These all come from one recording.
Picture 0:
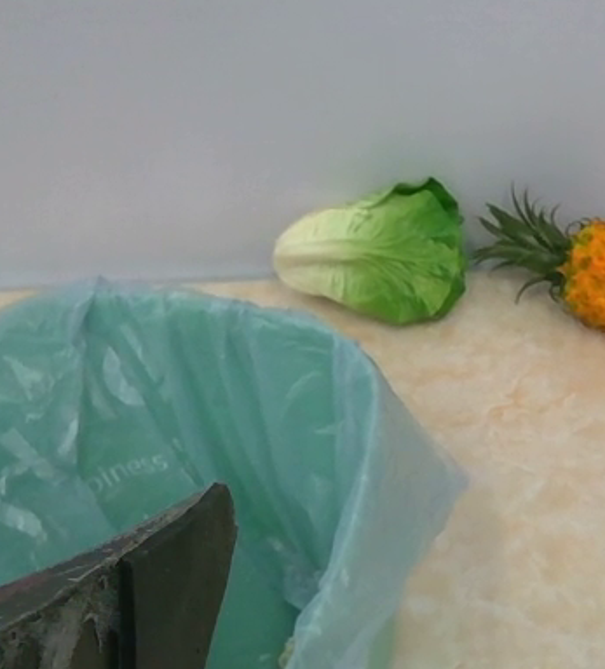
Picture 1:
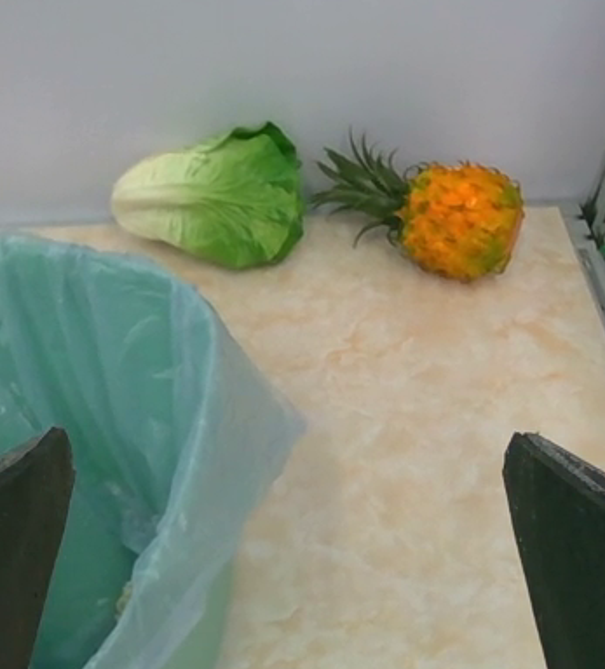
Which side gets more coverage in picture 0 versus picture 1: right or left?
left
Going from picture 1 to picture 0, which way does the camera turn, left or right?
left
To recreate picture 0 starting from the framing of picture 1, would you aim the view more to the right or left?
left
